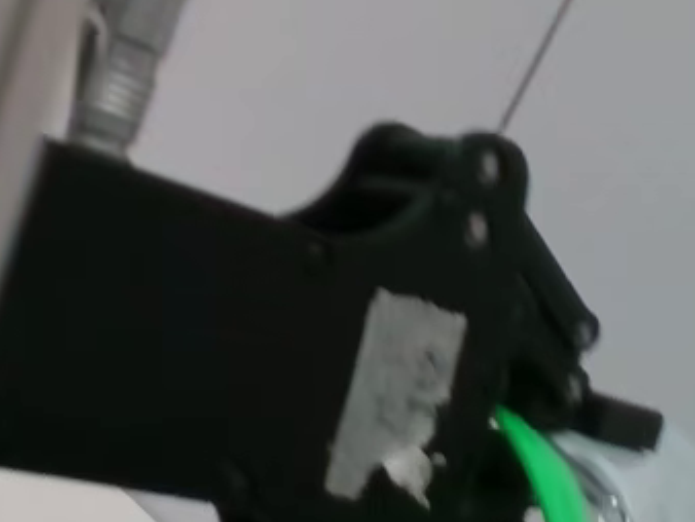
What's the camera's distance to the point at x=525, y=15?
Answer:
approx. 452 mm
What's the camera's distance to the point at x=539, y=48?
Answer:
approx. 446 mm
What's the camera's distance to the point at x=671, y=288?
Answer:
approx. 399 mm
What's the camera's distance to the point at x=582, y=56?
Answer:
approx. 432 mm
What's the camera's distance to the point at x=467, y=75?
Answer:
approx. 465 mm
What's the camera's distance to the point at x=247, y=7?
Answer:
approx. 537 mm
